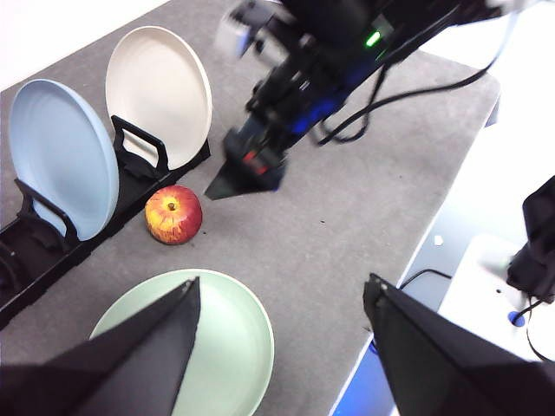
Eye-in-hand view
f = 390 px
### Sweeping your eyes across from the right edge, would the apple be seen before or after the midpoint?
After.

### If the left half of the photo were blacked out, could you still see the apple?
No.

